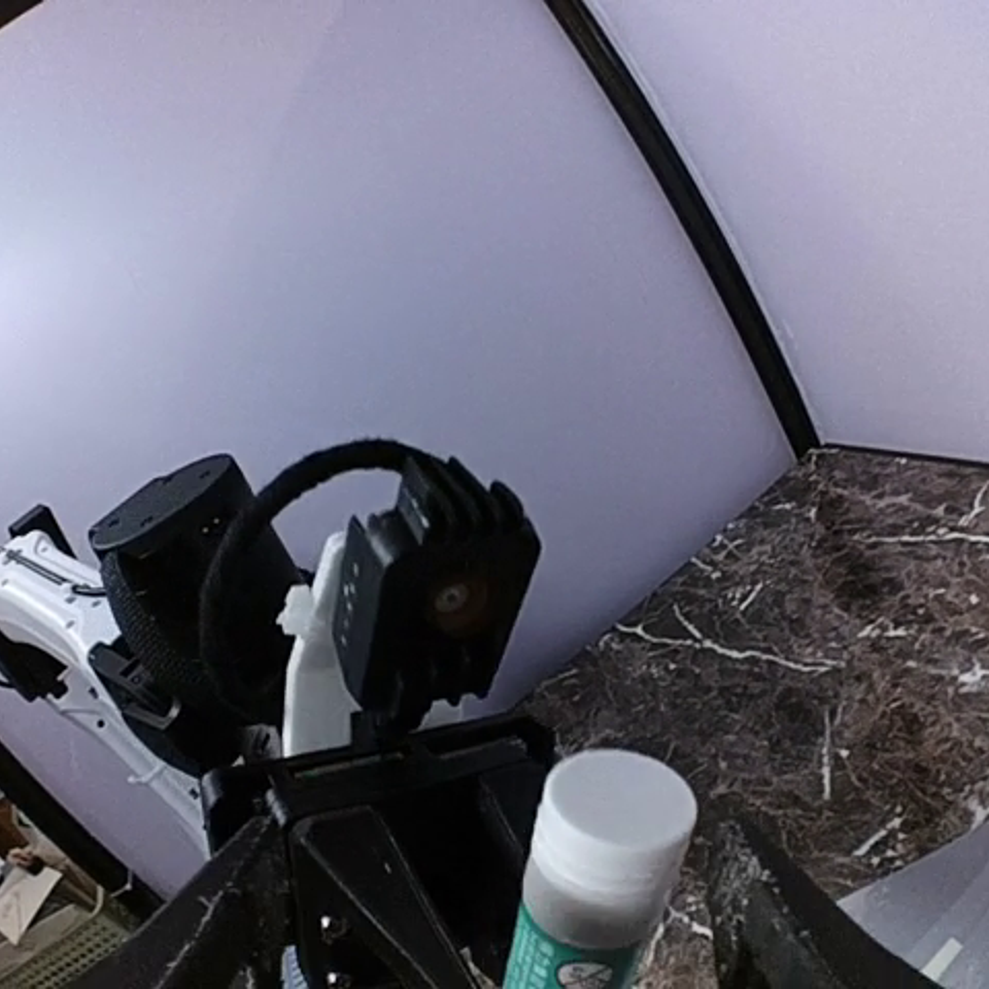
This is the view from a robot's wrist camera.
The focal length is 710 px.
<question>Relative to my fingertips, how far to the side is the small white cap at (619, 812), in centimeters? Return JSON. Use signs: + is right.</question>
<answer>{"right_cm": 1.8}</answer>
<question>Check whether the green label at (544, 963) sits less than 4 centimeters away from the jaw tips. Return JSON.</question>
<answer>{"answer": true}</answer>
